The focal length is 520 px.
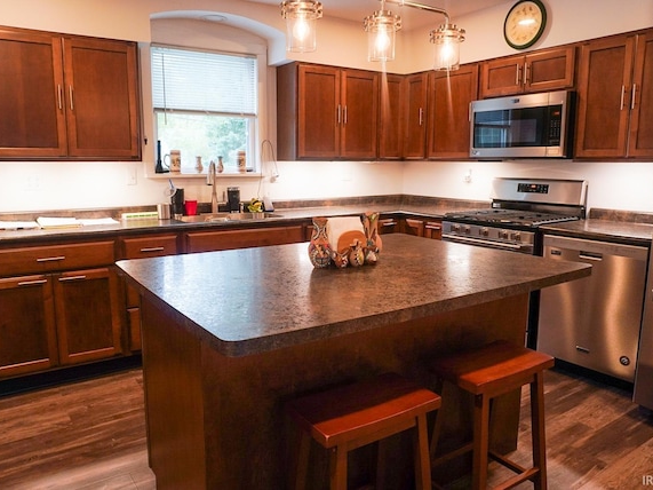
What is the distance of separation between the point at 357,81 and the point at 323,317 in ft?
11.8

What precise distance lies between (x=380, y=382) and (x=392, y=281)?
365 mm

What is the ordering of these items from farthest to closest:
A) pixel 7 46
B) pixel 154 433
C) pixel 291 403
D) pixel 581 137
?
1. pixel 581 137
2. pixel 7 46
3. pixel 154 433
4. pixel 291 403

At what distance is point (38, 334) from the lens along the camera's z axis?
3078 millimetres

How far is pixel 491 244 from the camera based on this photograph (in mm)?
3836

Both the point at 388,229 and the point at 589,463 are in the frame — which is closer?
the point at 589,463

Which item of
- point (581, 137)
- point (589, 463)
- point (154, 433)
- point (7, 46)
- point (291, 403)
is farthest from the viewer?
point (581, 137)

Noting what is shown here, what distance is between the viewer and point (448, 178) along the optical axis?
16.3 ft

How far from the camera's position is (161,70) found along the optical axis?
13.2ft

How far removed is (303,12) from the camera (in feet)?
6.38

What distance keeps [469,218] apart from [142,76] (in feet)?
8.80

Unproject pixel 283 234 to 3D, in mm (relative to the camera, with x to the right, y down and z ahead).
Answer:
(-332, -83, 3979)

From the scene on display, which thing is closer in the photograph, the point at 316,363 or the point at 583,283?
the point at 316,363

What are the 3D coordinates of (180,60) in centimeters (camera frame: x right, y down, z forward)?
(-116, -146, 410)

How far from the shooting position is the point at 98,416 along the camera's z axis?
2.82m

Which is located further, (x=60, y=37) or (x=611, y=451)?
(x=60, y=37)

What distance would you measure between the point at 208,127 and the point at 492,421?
124 inches

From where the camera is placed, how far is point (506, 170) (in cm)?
445

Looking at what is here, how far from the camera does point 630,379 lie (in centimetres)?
314

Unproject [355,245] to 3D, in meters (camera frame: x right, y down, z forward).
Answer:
(0.11, 0.00, 2.11)

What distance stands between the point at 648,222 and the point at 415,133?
2.04 metres

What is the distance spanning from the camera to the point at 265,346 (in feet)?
4.25

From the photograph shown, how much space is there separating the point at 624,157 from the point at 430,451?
2453mm
